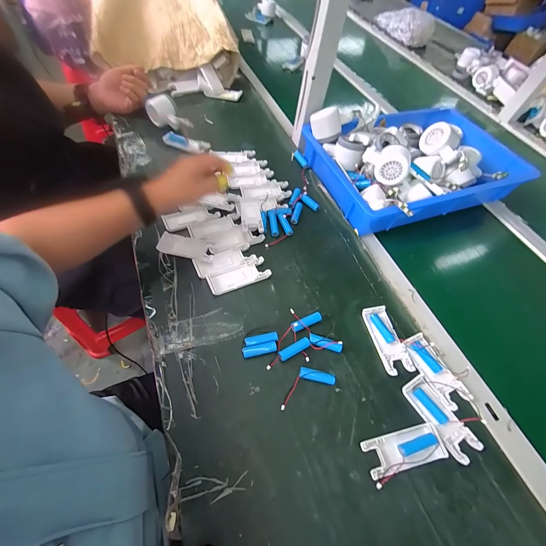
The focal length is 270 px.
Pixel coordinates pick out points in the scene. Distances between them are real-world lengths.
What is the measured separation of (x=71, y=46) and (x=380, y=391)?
1.820 meters

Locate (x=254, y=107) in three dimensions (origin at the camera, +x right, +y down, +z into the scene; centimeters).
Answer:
(-5.3, -45.1, 74.9)

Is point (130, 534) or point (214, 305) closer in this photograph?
point (130, 534)

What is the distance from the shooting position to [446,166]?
55.9 cm

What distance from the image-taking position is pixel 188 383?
0.356 m

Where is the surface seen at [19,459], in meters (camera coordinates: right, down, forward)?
(-0.183, 0.135, 0.178)

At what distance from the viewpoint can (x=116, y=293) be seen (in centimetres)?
56.4

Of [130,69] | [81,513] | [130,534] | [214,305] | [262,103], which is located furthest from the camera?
[262,103]

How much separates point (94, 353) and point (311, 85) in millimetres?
1133

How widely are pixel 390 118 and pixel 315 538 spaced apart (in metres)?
0.780

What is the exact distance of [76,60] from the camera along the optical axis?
1248 mm

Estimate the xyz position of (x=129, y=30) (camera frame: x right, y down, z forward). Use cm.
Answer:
(-37.3, -62.7, 70.4)

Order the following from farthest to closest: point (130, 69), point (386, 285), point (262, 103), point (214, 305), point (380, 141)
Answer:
point (262, 103) → point (130, 69) → point (380, 141) → point (386, 285) → point (214, 305)

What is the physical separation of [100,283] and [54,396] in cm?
37.0

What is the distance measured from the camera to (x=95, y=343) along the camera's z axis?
3.037 ft

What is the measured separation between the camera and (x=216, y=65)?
76.7cm

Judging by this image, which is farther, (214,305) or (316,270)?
(316,270)

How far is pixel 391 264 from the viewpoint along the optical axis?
0.504 m

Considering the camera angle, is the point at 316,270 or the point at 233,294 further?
the point at 316,270

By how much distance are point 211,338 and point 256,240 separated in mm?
199

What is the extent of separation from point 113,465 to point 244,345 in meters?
0.197

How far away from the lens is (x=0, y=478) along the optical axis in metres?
0.165

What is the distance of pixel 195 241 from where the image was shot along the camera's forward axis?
1.538 ft
